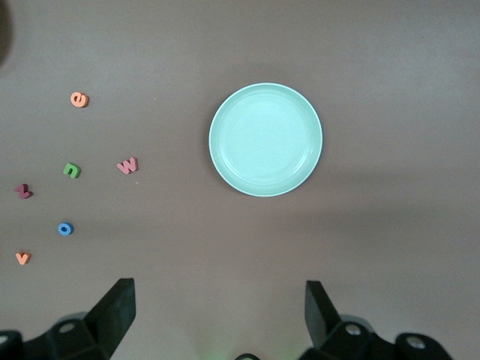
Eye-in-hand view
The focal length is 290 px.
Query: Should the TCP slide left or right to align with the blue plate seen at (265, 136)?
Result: Right
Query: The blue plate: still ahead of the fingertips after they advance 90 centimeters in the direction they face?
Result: No
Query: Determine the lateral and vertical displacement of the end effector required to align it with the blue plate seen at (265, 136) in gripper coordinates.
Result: Right: 5.8 centimeters, then up: 9.7 centimeters
